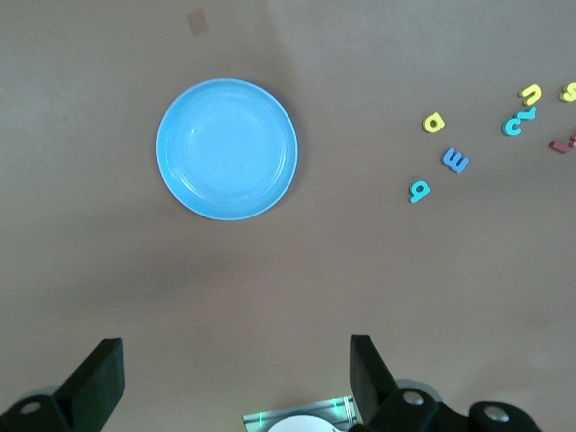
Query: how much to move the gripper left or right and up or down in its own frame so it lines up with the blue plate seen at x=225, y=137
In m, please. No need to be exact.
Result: left by 0.04 metres, up by 0.12 metres
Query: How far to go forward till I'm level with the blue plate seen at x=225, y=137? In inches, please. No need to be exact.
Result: 15 inches
